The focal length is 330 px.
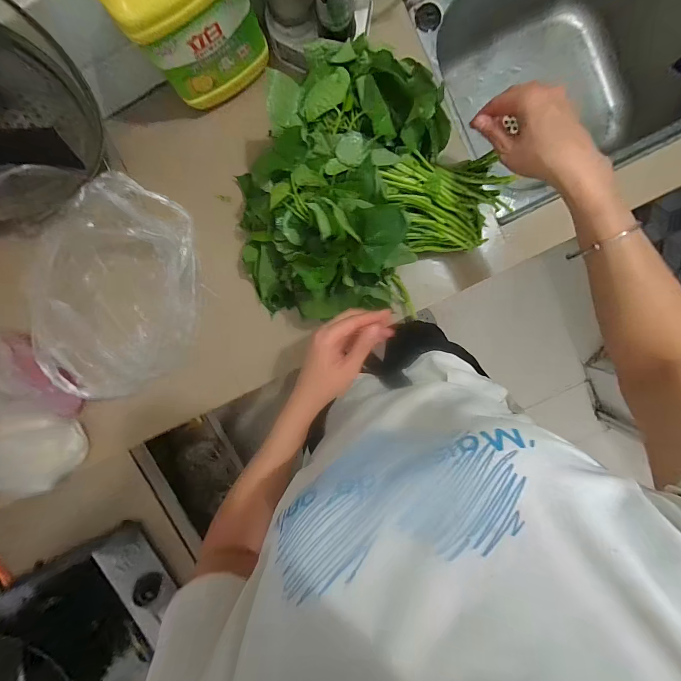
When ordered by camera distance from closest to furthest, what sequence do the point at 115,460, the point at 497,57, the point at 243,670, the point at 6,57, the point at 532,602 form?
the point at 532,602
the point at 243,670
the point at 6,57
the point at 497,57
the point at 115,460

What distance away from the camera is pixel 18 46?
348 mm

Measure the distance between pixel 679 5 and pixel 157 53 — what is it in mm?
779

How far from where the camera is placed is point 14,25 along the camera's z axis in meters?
0.336

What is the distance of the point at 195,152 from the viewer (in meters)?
0.625

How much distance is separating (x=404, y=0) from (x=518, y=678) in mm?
738

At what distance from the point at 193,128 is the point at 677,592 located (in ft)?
2.651

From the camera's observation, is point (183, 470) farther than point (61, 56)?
Yes

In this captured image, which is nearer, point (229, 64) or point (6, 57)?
point (6, 57)

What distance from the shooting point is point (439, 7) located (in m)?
0.499

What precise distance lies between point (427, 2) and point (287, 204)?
0.403 metres

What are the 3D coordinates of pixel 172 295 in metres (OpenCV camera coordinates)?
(-0.253, -0.068, 0.492)

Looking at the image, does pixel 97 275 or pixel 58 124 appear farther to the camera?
pixel 97 275

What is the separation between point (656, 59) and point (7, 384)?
1.184 meters

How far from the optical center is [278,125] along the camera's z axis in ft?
1.293

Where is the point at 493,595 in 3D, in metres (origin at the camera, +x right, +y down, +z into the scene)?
(0.074, 0.123, 0.158)

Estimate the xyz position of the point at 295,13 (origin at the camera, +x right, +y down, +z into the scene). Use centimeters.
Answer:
(-5.8, -42.5, 42.4)

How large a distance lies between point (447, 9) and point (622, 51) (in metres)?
0.367

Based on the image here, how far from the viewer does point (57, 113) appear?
16.21 inches

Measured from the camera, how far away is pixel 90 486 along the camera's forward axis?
92.8 cm

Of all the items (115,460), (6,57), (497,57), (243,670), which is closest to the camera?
(243,670)

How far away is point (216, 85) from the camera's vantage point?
46.7 centimetres

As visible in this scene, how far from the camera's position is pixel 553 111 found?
303 millimetres
